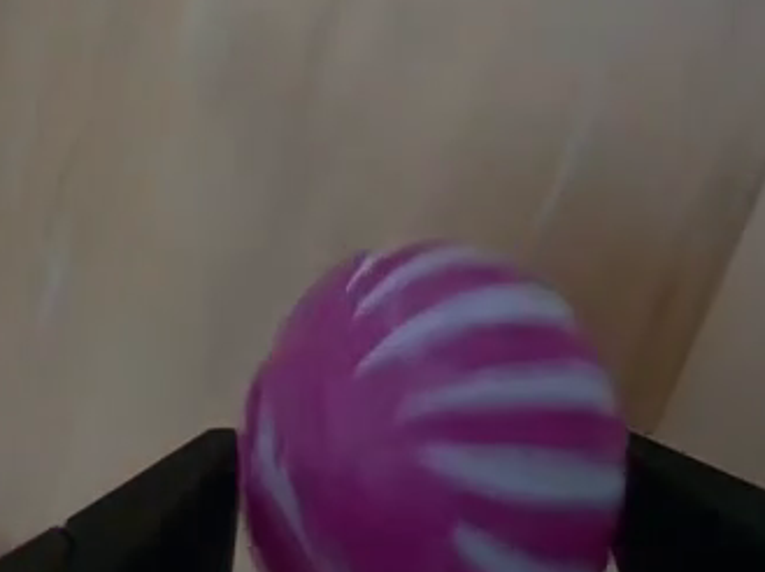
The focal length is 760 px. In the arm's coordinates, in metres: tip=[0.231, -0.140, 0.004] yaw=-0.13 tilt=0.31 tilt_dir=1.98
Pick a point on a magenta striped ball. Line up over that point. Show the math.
Magenta striped ball: pixel (431, 452)
Where the gripper would land: (421, 471)
Gap right in the picture: about 0.003 m
Gap up in the picture: about 0.008 m
Picture right, in the arm's axes = (cos(yaw), sin(yaw)) = (cos(-0.13), sin(-0.13)) = (0.992, -0.130)
Picture up, in the arm's axes = (-sin(yaw), cos(yaw)) = (0.130, 0.992)
Move = gap right * picture right + gap up * picture up = 0.003 * (0.992, -0.130) + 0.008 * (0.130, 0.992) = (0.004, 0.008) m
Goal = tip + move = (0.231, -0.140) + (0.004, 0.008) = (0.235, -0.132) m
Length of the move = sqrt(0.004^2 + 0.008^2) = 0.009 m
Lined up before moving (within 0.02 m)? 0.009 < 0.02, so yes
